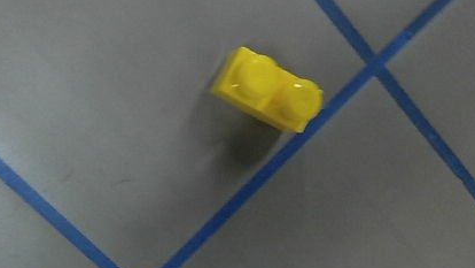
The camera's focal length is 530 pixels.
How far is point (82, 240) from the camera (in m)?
0.377
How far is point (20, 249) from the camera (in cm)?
37.0
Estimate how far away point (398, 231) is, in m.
0.418
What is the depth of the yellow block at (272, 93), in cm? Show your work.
True size ≈ 6.4 cm
Edge pixels: (224, 66), (313, 116)
Size in the image = √((313 − 224)² + (116 − 66)²) = 102 px
Distance from the camera = focal length × true size ÷ size in the image = 530 × 6.4 ÷ 102 = 33.3 cm
